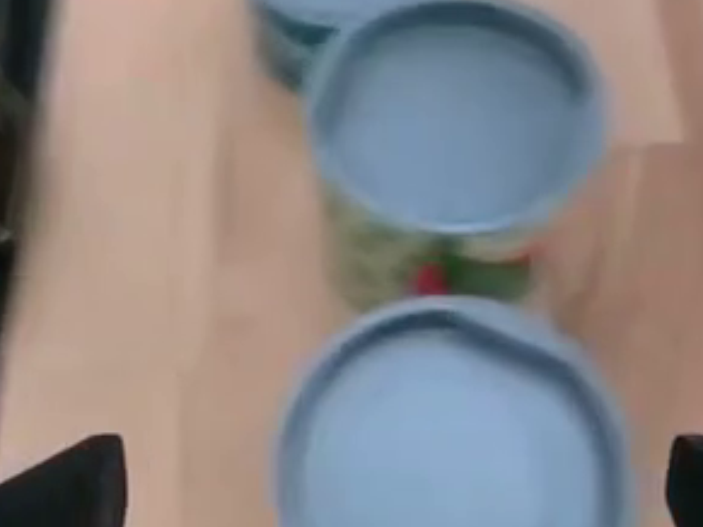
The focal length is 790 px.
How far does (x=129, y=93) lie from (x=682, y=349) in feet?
0.590

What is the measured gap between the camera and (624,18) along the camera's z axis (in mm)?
258

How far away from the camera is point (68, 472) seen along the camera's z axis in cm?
8.8

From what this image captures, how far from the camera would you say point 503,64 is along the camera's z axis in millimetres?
183

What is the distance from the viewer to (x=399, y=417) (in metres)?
0.145

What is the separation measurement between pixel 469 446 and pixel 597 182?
115mm

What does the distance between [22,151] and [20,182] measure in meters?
0.010

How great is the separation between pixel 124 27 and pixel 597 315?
0.578 feet

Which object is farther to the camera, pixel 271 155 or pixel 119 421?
pixel 271 155

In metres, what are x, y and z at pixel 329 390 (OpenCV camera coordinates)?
(-0.004, 0.024, 0.147)

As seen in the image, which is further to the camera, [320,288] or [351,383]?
[320,288]

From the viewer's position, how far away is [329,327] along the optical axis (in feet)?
0.691

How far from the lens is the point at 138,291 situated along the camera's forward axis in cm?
21.8

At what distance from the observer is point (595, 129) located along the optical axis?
0.557ft

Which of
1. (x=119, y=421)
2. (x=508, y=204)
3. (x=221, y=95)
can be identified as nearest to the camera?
(x=508, y=204)

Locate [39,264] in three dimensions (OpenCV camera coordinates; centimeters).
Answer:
(-8.9, 0.1, 22.3)

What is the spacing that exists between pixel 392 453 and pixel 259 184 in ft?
0.370

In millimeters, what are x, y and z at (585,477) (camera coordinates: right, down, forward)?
(41, 38, 137)

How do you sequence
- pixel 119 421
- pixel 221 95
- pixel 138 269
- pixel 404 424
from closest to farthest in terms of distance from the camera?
pixel 404 424 → pixel 119 421 → pixel 138 269 → pixel 221 95

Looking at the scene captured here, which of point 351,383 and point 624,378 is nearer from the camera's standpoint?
point 351,383

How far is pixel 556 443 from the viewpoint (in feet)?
0.461

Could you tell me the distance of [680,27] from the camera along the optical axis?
0.255m

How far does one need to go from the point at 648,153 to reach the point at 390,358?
12.5 cm
